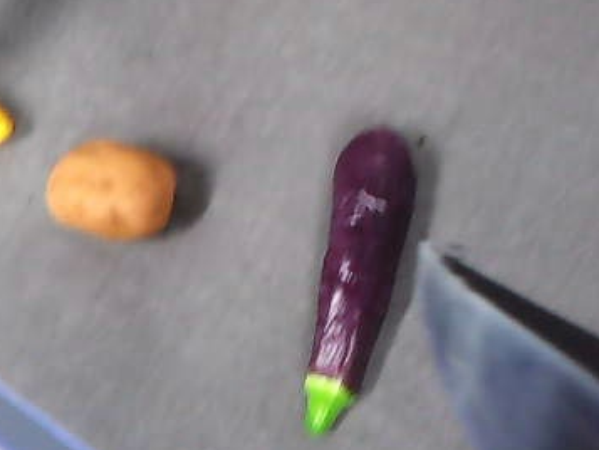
[request] If a line-scan sensor read this frame column by column starting from the left edge, which would it capture first, the eggplant or the potato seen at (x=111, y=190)?
(1) the eggplant (2) the potato
[reply] 2
[request] On a slide of this picture viewed from its printed side, which way from the potato is the eggplant, left or right?
(1) right (2) left
[reply] 1
